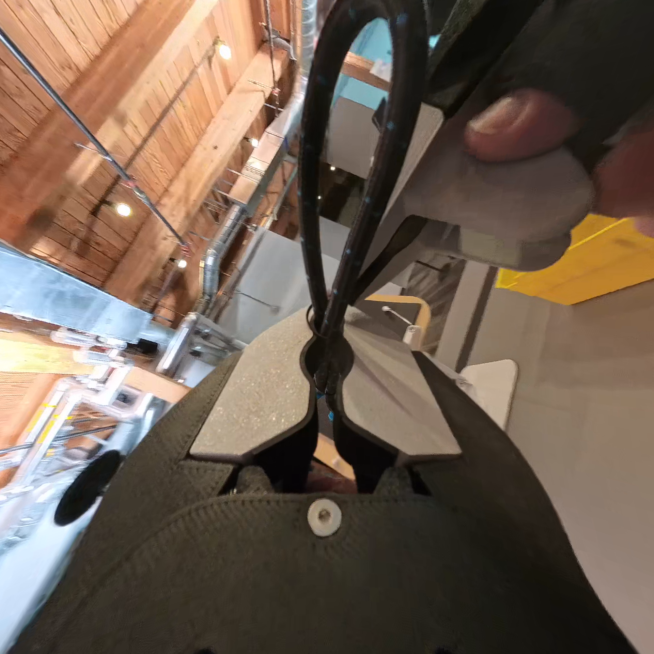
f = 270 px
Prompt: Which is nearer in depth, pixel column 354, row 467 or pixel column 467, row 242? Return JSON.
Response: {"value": "pixel column 354, row 467"}

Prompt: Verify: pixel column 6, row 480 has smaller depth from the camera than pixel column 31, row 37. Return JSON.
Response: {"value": false}

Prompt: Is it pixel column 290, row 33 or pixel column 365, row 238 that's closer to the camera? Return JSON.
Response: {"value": "pixel column 365, row 238"}

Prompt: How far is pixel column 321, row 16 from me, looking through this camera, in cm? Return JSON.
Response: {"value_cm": 366}

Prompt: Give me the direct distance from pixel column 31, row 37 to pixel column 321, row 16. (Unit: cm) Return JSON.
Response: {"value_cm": 349}

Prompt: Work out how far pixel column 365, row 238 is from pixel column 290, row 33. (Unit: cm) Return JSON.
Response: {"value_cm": 544}

